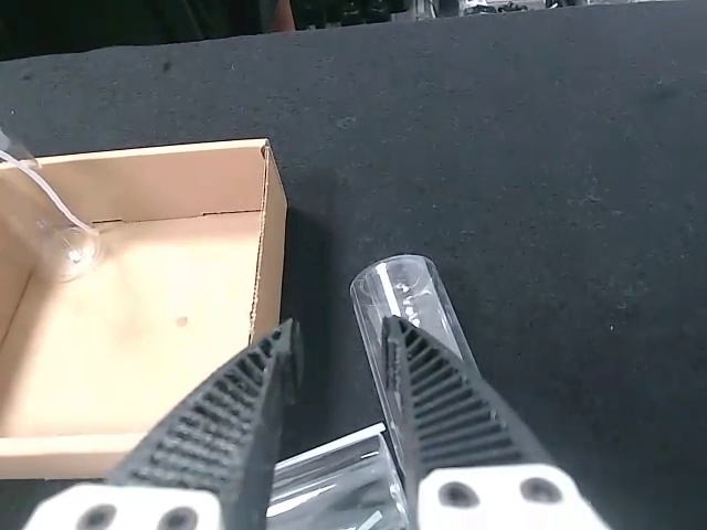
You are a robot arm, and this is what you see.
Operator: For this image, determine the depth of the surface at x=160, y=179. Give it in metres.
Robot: Roughly 0.271 metres from the viewpoint.
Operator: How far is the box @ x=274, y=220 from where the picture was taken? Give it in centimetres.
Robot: Maybe 25.6 centimetres.
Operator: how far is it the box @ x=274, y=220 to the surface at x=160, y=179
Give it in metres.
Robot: 0.069 metres
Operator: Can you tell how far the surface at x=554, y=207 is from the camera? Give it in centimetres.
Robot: 26.8 centimetres.
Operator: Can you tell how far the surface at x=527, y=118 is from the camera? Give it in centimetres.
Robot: 30.3 centimetres.
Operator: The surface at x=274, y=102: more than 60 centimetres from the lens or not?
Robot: No
